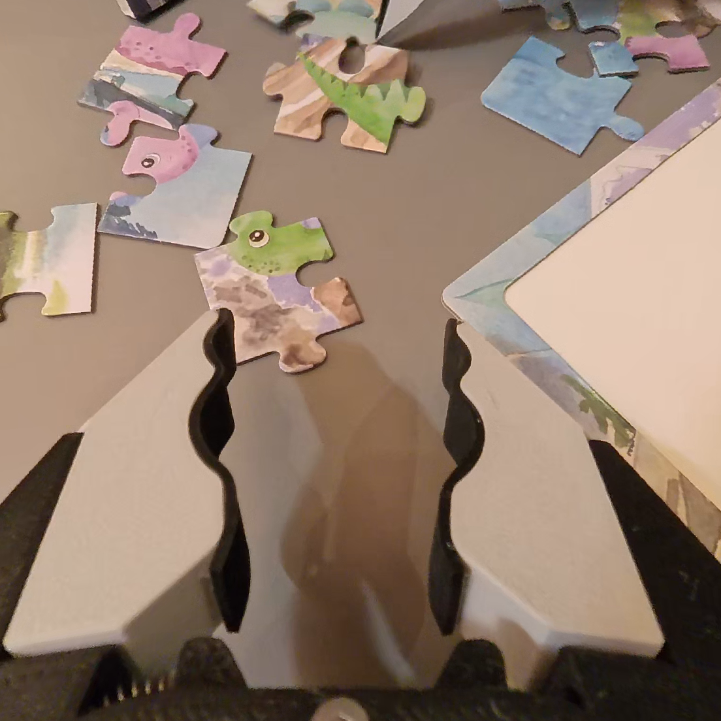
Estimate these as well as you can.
Prompt: Depth comparison between the point at (112,391) and the point at (118,4): which is farther?
Response: The point at (118,4)

Prompt: Depth comparison between the point at (81,68) and the point at (48,296): which is farther?
Response: The point at (81,68)

Prompt: Depth comparison between the point at (658,464) and the point at (585,609): which is farther?
Response: The point at (658,464)

Prompt: How far is the point at (415,388) from me, looking through this camera (m)?
Response: Approximately 0.170 m

Prompt: If I drew a straight line from the point at (658,464) to the point at (81,68), how long would it be (m)?
Response: Approximately 0.264 m

